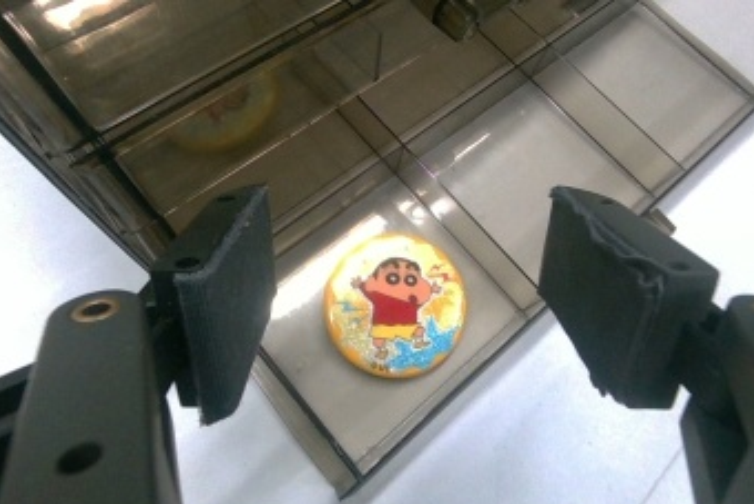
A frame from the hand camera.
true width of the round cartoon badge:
4.3 centimetres
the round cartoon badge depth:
14.6 centimetres
